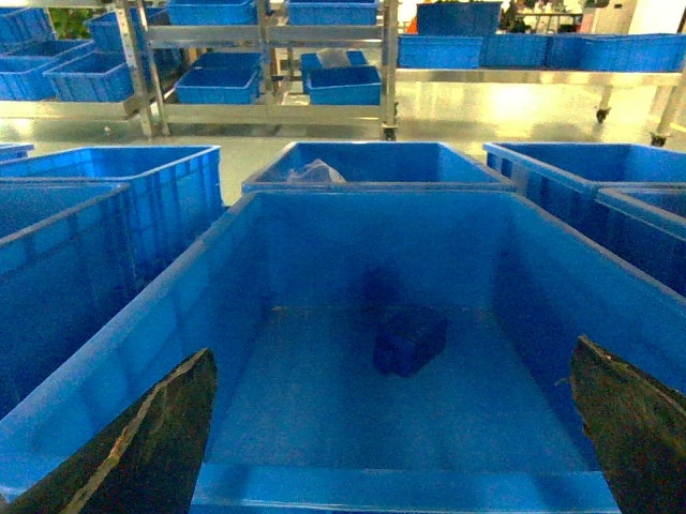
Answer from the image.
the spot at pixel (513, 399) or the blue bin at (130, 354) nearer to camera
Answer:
The blue bin at (130, 354).
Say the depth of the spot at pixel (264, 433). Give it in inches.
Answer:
Roughly 14.8 inches.
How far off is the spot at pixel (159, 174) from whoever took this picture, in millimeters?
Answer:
Roughly 674 millimeters.
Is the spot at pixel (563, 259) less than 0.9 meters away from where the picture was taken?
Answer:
Yes.
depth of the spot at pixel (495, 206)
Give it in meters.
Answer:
Roughly 0.514 meters.
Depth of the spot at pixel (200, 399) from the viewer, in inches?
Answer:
Roughly 3.6 inches.
